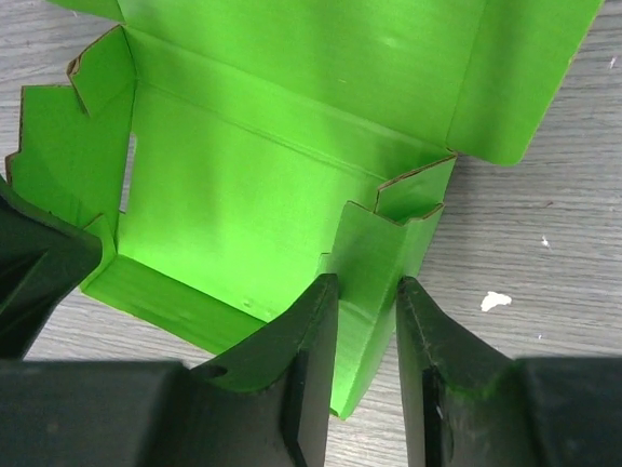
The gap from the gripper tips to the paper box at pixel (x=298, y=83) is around 2.6 inches.
